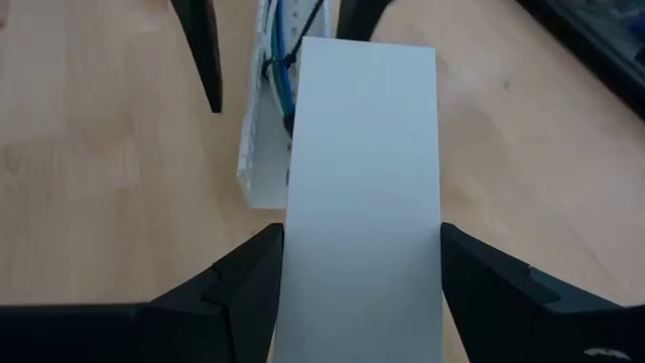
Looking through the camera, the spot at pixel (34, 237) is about 0.191 meters away.
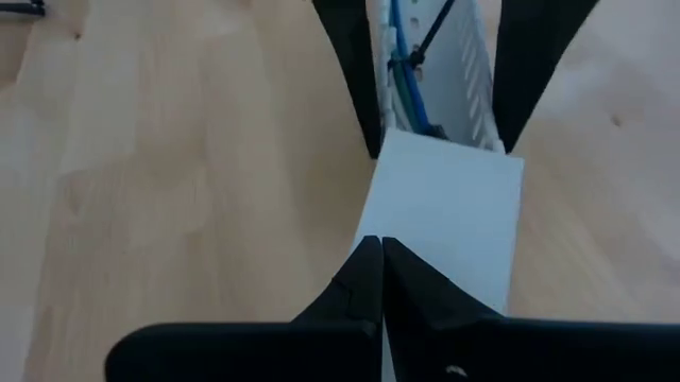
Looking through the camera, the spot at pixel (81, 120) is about 0.224 meters away.
